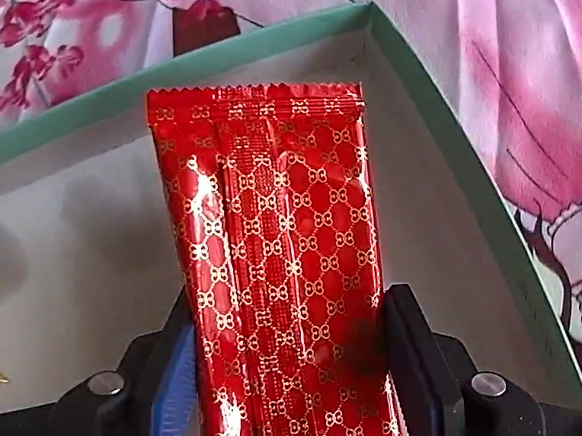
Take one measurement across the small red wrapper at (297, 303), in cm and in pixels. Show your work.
True span: about 4.3 cm
Edges: (194, 317), (381, 293)
Span in the image = sqrt((381 - 194)^2 + (317 - 293)^2) = 189 px
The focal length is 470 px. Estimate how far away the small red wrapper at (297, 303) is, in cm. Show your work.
Depth = focal length * true span / span in the image = 470 * 4.3 / 189 = 10.7 cm
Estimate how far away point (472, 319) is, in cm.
13.1
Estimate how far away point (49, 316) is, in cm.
13.9
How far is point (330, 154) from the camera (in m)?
0.108
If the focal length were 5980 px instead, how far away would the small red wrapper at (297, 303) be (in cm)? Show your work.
Depth = focal length * true span / span in the image = 5980 * 4.3 / 189 = 136.1 cm
